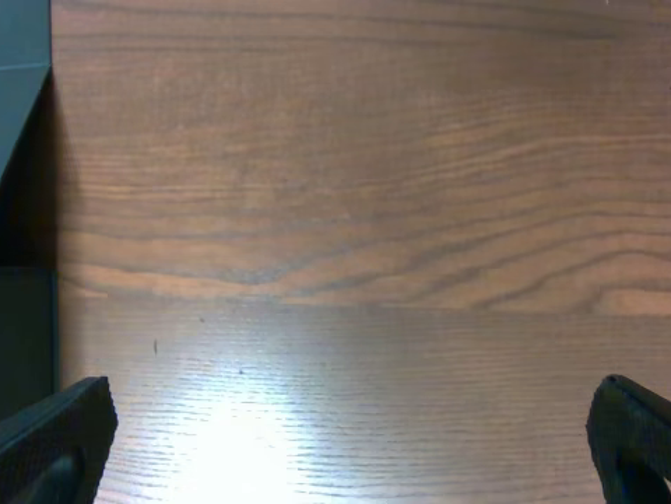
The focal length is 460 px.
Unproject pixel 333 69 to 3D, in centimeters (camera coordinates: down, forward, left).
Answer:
(-13.6, 33.8, 0.2)

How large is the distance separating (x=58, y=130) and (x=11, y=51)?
0.081 metres

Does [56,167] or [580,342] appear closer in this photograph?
[580,342]

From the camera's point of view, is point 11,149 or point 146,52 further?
point 146,52

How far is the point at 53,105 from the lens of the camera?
36.4 centimetres

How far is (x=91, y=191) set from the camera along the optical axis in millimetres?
360

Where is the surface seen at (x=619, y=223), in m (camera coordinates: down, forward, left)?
(-0.020, 0.315, -0.196)

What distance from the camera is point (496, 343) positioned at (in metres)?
0.323

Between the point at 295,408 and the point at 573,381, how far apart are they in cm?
19.9

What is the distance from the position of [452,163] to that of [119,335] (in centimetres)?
28.8

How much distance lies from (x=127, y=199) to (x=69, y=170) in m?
0.058

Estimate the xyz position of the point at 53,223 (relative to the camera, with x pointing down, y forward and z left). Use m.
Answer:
(-0.023, 0.363, 0.230)

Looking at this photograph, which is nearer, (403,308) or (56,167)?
(403,308)

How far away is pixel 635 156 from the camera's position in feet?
1.029

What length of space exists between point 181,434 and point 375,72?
313 mm

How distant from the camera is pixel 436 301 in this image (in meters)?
0.328

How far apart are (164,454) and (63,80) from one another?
0.311 meters

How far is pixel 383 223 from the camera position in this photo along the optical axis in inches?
13.12

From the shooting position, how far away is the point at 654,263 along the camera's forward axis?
1.023ft

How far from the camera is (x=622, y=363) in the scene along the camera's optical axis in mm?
314

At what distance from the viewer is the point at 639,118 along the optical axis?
31.3cm
